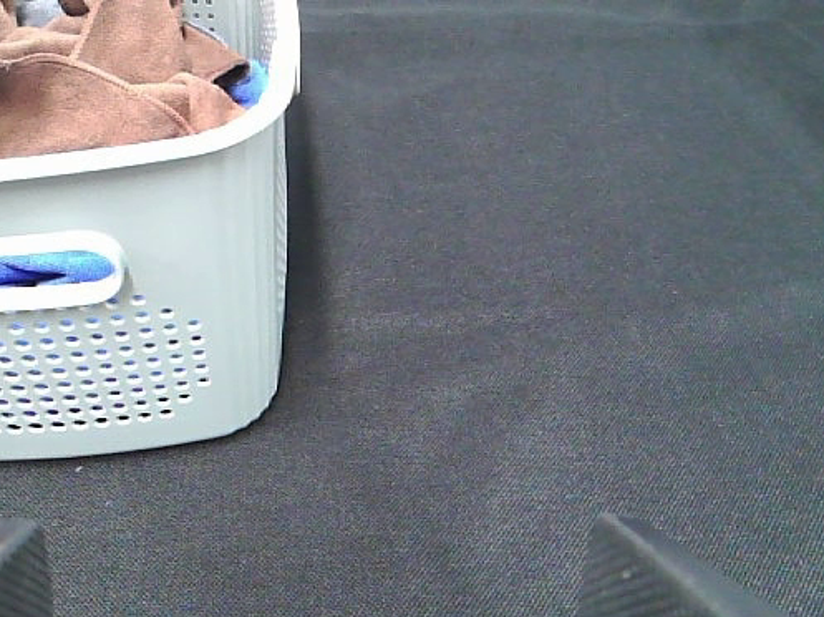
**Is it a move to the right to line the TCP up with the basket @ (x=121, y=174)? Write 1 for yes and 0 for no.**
0

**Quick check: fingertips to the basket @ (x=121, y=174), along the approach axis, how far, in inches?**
7 inches or so.

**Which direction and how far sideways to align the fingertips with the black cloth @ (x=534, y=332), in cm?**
That's 13 centimetres to the right.

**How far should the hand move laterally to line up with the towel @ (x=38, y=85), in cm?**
14 centimetres to the left, roughly.

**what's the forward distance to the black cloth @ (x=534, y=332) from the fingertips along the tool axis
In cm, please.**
35 centimetres along the approach axis.

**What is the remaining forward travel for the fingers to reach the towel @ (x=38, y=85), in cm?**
37 centimetres from the fingertips.

